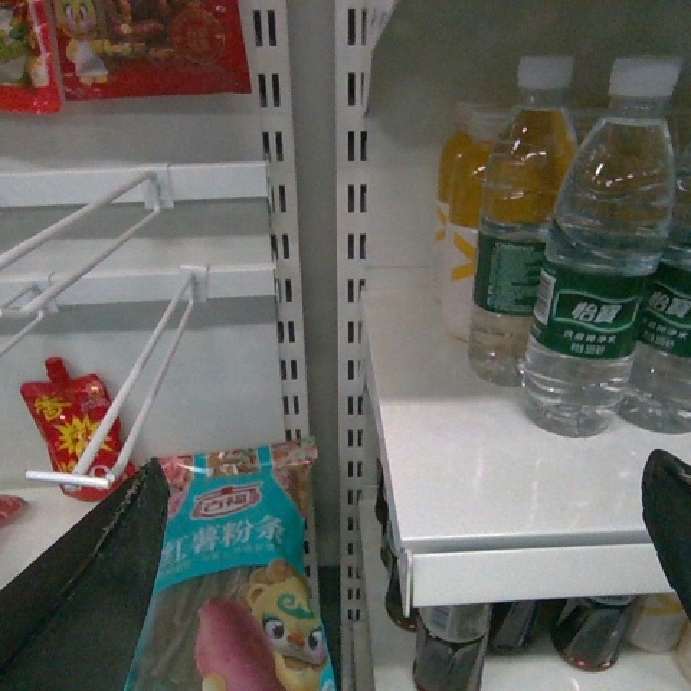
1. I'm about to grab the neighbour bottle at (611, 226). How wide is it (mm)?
61 millimeters.
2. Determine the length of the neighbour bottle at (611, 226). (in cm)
22.5 centimeters.
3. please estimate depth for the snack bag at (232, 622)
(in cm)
48.1 centimeters.
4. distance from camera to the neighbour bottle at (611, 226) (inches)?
12.5 inches.
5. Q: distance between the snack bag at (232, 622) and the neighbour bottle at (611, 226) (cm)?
41.2 centimeters.
